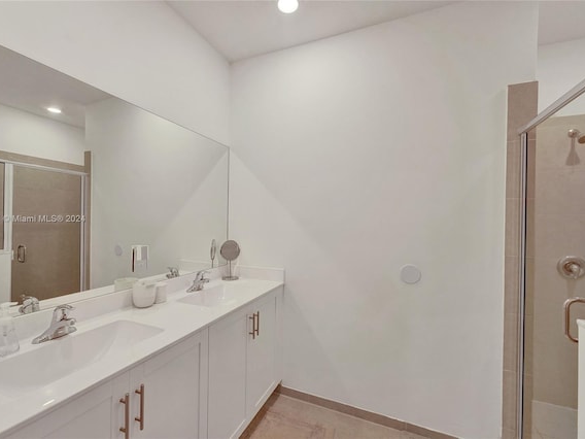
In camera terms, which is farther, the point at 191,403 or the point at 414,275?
the point at 414,275

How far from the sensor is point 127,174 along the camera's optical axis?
61.6 inches

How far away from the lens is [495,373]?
168 centimetres

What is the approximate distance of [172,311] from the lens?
1461 millimetres

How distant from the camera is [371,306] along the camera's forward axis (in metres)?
1.92

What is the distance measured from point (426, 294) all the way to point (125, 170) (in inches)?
77.3

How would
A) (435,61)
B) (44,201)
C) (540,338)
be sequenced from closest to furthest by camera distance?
(44,201), (540,338), (435,61)

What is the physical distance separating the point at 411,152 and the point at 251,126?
4.06 ft

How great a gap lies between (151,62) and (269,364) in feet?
7.02

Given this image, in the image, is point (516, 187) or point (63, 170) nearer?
point (63, 170)

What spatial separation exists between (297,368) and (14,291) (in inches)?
68.6

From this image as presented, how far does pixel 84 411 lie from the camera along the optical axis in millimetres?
834

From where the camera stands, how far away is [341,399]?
6.51 ft

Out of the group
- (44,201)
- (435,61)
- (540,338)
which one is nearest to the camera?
(44,201)

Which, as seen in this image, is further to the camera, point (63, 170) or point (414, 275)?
point (414, 275)

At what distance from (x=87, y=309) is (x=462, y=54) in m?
2.52

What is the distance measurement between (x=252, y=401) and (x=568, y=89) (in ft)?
9.72

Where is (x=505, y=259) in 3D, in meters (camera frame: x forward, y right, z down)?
(1.66, 1.23, 0.23)

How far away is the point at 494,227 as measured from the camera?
1.69 meters

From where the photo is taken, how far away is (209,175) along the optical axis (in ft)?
7.31

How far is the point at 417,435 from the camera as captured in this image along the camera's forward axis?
1799 mm

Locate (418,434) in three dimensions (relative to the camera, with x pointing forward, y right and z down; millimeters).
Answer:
(1803, 796, 1362)

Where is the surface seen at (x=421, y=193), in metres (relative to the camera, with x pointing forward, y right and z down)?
(1.82, 0.82, -0.17)
